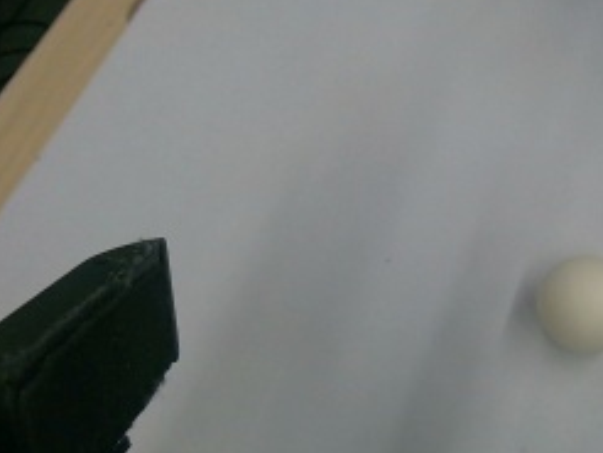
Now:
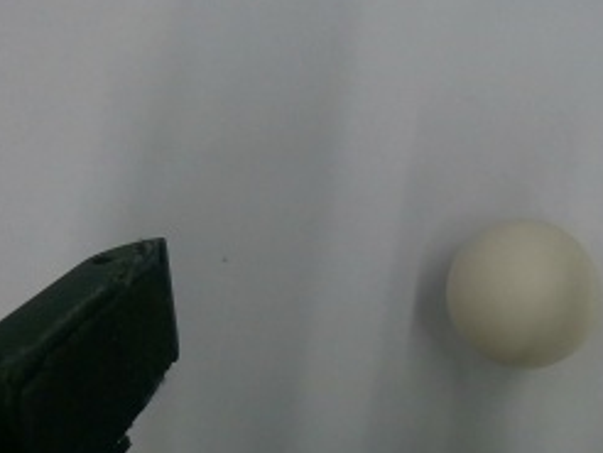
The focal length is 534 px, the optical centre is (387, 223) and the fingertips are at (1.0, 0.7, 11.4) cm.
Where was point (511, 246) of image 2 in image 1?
[582, 268]
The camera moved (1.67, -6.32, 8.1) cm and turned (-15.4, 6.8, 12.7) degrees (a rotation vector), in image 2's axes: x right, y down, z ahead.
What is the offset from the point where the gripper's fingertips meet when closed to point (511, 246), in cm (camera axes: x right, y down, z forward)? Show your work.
In image 1: (582, 268)
Lens distortion: small
With the camera's turn undone = (582, 268) rotated by (15.4, -6.8, -12.7) degrees = (506, 88)
Parallax in y = 88 − 246 = -158 px
Pixels from centre = 88 − 223 = -135 px
Depth = (focal length × move down − pixels from centre × move ahead) / parallax = (534 × (-6.32) − (-135) × 8.1) / (-158) = (-3374.88 − (-1093.5)) / (-158) = -2281.38 / (-158) = 14.4 cm
Right of the camera = (x − centre x) × depth / focal length = (511 − 387) × 14.4 / 534 = 3.3 cm
Down from the camera = (y − centre y) × depth / focal length = (246 − 223) × 14.4 / 534 = 0.6 cm
From the fingertips = (right, down, depth) − fingertips = (3.3, 0.6, 14.4) − (1.0, 0.7, 11.4) = (2.3, -0.1, 3.0) cm
Would the fingertips close on that exact spot? no
